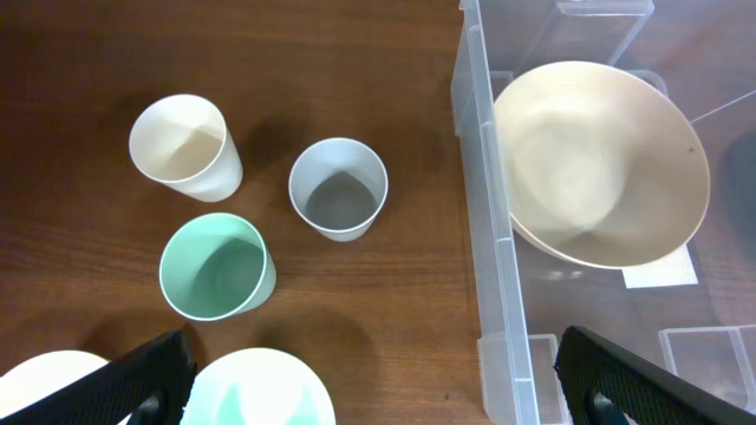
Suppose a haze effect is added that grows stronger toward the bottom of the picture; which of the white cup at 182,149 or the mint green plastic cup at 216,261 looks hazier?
the mint green plastic cup
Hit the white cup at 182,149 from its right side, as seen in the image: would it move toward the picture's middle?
no
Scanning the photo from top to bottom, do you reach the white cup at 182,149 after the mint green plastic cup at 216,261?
no
